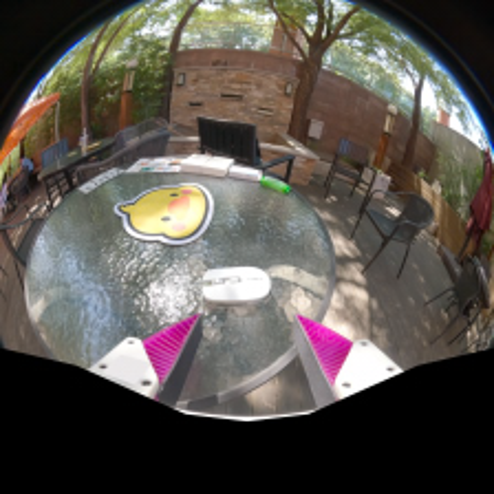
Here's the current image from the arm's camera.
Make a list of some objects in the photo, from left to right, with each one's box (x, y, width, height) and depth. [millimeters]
1. black metal chair: [75, 128, 95, 57], 803 mm
2. yellow duck mouse pad: [115, 183, 99, 62], 387 mm
3. black metal chair: [198, 117, 98, 66], 969 mm
4. white computer mouse: [203, 267, 68, 37], 262 mm
5. green bottle: [260, 176, 31, 18], 556 mm
6. white box: [309, 119, 15, 20], 3617 mm
7. black metal chair: [324, 139, 51, 59], 3618 mm
8. white box: [370, 174, 20, 24], 2771 mm

